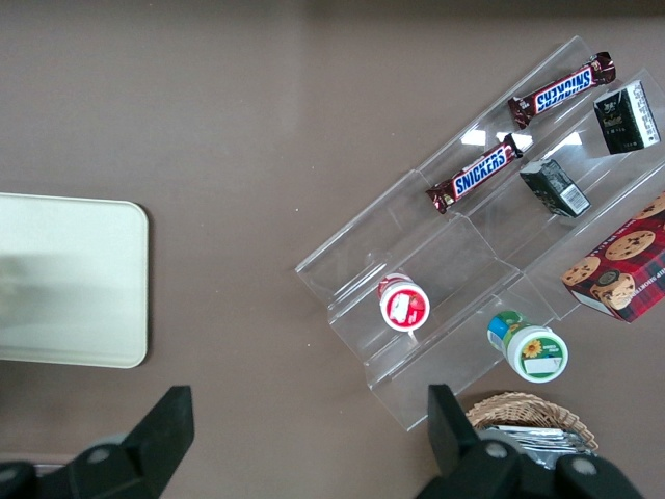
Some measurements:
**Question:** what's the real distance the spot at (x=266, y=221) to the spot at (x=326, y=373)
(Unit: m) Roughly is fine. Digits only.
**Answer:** 0.25

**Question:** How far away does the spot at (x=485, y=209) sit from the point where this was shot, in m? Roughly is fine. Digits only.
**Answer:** 0.59

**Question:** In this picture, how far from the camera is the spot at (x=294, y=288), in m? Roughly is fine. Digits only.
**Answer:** 0.62

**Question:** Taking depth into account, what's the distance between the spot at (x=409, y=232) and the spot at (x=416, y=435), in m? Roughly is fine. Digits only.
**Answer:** 0.32

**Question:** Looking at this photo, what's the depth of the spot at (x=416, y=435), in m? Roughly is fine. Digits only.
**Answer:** 0.64

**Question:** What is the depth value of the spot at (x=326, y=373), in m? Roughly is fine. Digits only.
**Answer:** 0.63

